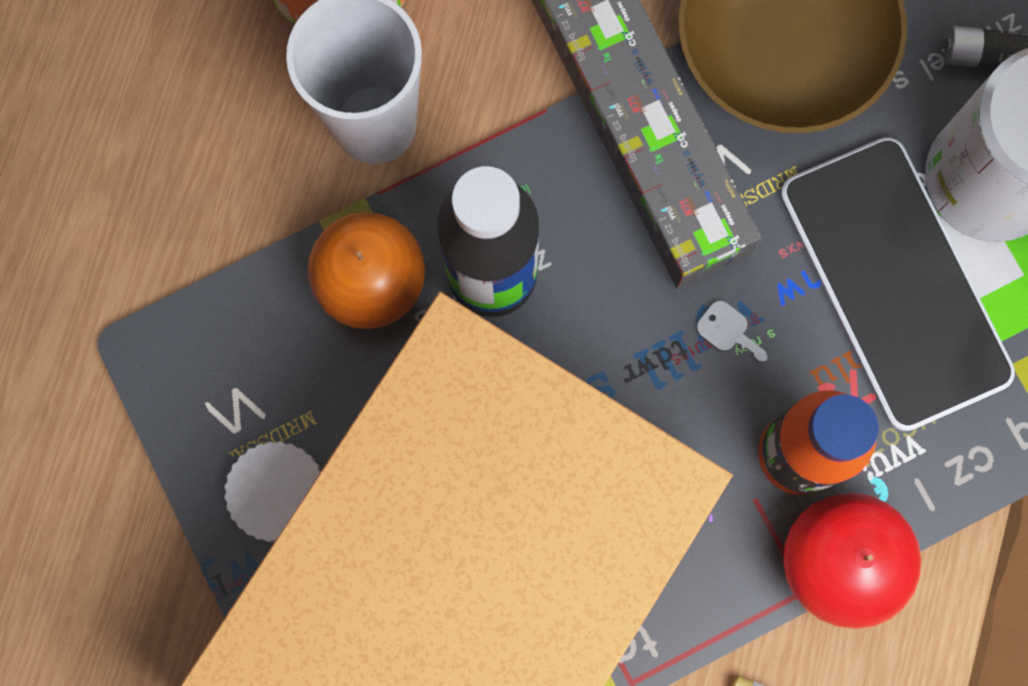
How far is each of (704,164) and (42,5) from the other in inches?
15.16

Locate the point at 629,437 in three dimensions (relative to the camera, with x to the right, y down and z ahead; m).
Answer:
(0.055, 0.045, 0.732)

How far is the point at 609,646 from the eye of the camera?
715 millimetres

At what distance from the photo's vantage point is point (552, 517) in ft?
2.381

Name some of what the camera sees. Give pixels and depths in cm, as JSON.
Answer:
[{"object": "battery", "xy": [982, 46], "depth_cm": 83.7}, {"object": "bottle", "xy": [818, 442], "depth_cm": 70.1}]

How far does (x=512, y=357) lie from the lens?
0.739 meters

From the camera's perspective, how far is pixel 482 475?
729 mm

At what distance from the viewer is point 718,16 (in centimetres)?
85.4

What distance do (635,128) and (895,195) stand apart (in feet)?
0.489

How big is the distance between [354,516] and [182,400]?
0.152 metres

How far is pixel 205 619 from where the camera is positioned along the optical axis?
2.653 ft

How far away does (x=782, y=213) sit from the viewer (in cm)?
84.2

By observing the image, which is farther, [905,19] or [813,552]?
[905,19]

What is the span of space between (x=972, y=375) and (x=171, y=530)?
43.5cm

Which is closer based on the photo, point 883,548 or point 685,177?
point 883,548

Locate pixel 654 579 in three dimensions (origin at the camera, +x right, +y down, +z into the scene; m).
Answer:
(0.066, 0.111, 0.720)

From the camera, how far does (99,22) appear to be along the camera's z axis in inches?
34.11

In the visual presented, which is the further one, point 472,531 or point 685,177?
point 685,177
